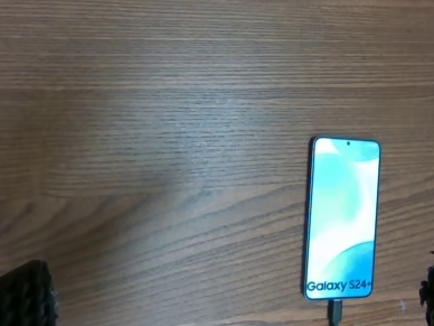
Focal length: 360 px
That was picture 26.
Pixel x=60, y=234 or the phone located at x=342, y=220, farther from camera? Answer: The phone located at x=342, y=220
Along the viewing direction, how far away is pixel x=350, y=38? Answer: 35.6 centimeters
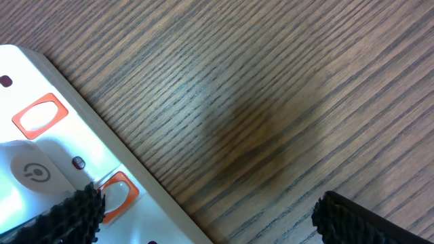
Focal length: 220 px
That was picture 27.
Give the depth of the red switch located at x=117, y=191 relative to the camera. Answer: 10.5 centimeters
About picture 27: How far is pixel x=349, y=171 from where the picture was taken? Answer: 12.2 centimeters
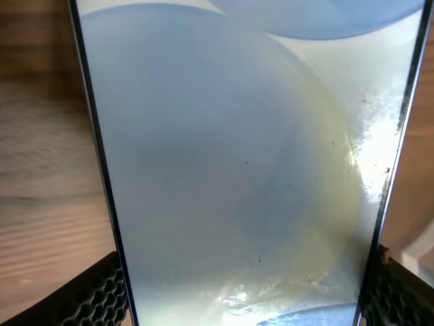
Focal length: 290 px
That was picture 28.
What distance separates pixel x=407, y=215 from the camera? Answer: 30.6 centimeters
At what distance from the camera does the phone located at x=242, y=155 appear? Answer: 7.4 centimeters
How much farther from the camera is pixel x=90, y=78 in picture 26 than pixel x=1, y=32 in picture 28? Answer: 22.5 centimeters
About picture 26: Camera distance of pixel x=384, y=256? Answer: 37.5 centimeters
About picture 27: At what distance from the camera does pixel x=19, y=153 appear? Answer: 8.2 centimeters
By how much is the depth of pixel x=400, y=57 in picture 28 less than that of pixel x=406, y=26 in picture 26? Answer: 30.7 centimeters
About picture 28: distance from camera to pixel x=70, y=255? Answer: 14.0 centimeters
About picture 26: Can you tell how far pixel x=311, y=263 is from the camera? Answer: 34.7 centimeters
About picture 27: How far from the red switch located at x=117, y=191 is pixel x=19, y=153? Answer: 4.1 centimeters
